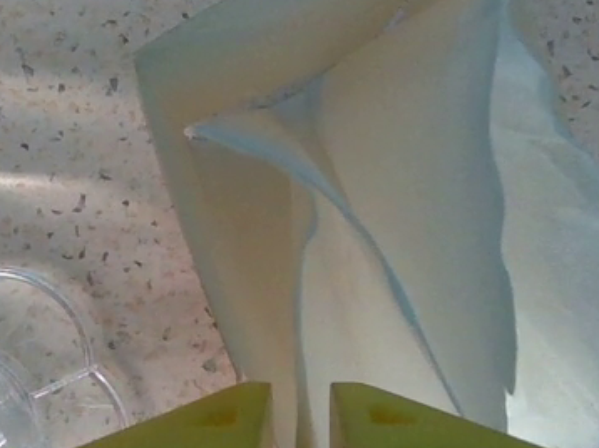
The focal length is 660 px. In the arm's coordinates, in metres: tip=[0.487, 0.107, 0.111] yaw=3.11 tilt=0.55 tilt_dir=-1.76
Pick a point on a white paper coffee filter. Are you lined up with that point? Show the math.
White paper coffee filter: pixel (424, 199)
Going straight down, the gripper lands at: (268, 325)
Error right in the image ≈ 0.045 m
Error up in the image ≈ 0.034 m
Image right, in the arm's axes = (cos(yaw), sin(yaw)) = (cos(3.11), sin(3.11)) = (-1.000, 0.032)
Image up, in the arm's axes = (-sin(yaw), cos(yaw)) = (-0.032, -1.000)
Move = error right × image right + error up × image up = 0.045 × (-1.000, 0.032) + 0.034 × (-0.032, -1.000) = (-0.046, -0.033) m
Goal = tip + move = (0.487, 0.107) + (-0.046, -0.033) = (0.441, 0.074) m
Length of the move = √((-0.046)² + (-0.033)²) = 0.057 m
Lined up (within 0.02 m)? 0.057 ≥ 0.02, so no
